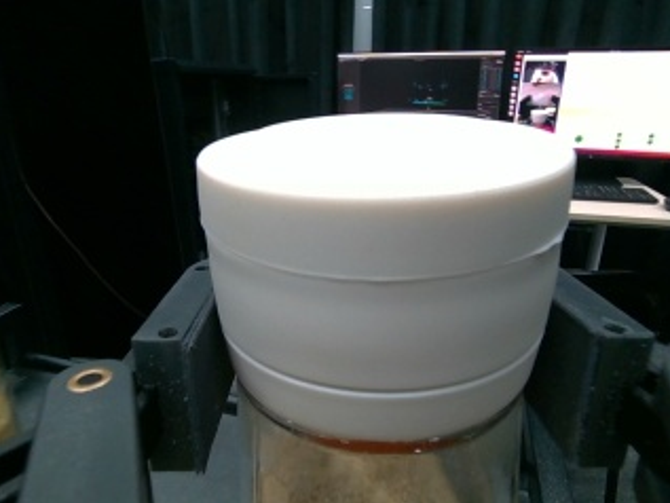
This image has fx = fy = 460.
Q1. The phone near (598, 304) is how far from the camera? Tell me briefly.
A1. No phone in view, so I can't say.

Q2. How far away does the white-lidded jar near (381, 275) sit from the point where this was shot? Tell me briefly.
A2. The depth of the white-lidded jar near (381, 275) is 0.06 m.

